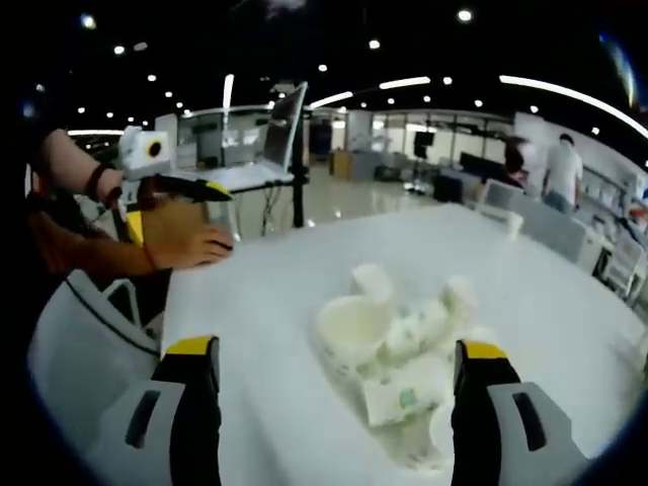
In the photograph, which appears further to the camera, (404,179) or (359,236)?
(404,179)

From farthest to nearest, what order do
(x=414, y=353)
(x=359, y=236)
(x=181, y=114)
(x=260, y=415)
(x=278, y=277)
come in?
(x=181, y=114) > (x=359, y=236) > (x=278, y=277) > (x=414, y=353) > (x=260, y=415)

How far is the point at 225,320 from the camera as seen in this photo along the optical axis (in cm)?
28.4

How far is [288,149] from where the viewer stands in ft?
1.519

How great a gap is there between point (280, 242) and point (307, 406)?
40.3cm

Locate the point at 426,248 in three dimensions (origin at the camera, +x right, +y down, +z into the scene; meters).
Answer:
(0.237, 0.006, 0.525)

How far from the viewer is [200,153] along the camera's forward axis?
449.0 cm

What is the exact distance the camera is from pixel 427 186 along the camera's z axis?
4428mm

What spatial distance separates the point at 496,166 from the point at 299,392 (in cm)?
494.0

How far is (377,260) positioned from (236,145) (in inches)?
224.42

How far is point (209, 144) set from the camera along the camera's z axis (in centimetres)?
447.7

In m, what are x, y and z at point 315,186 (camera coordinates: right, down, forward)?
(-0.442, -1.304, 4.571)

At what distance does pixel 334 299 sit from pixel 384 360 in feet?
0.462

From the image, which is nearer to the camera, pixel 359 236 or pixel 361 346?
pixel 361 346

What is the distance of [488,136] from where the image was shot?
361.6 cm

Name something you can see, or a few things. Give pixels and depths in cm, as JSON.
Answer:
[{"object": "stand", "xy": [299, 198], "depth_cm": 71.5}, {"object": "cups", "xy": [405, 339], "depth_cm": 22.1}]

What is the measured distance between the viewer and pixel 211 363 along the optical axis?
7.4cm

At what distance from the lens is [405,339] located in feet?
0.726
